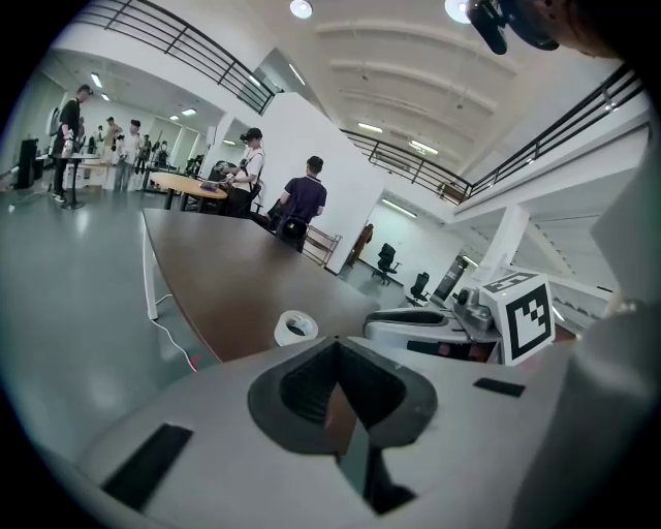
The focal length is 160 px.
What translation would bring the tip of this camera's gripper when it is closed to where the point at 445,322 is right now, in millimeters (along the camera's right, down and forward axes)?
(114, 13, 31)

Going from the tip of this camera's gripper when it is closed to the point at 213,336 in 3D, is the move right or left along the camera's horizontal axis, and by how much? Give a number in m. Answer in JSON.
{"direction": "left", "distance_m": 0.282}

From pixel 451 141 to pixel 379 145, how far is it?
3.51 m

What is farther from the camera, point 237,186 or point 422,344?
point 237,186

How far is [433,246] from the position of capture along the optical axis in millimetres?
4854

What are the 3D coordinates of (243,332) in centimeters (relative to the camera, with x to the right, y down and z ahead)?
(-22.7, 18.0, 34.7)

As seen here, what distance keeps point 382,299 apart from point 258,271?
3538 millimetres

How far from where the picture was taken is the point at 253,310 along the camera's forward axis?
431 mm

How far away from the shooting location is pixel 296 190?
1642 millimetres

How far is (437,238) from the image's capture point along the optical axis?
187.90 inches

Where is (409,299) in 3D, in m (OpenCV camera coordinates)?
(2.595, 1.262, 4.876)

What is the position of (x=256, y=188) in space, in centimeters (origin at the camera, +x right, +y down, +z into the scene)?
(-109.4, -106.0, 201.2)

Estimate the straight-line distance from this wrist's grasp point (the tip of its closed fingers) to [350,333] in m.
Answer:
0.50

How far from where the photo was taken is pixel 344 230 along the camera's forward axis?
2.98m

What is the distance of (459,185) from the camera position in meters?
3.54

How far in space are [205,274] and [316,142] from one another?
3587mm

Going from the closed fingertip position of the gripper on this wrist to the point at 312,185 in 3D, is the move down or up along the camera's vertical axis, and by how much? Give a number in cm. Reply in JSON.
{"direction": "up", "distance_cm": 92.3}

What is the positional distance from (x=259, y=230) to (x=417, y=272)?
5.38m

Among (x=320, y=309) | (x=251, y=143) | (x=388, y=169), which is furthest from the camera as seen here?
(x=388, y=169)

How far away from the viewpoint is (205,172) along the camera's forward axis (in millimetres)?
2742

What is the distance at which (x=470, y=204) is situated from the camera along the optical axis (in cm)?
259.0

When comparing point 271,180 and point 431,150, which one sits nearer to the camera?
point 271,180

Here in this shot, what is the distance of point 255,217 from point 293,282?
2.69 m

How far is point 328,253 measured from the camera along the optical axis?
300.4cm

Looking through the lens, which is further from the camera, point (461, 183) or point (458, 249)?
point (458, 249)

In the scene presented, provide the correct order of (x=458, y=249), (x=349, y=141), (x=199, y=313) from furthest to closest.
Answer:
(x=458, y=249), (x=349, y=141), (x=199, y=313)

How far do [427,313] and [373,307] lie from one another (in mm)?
729
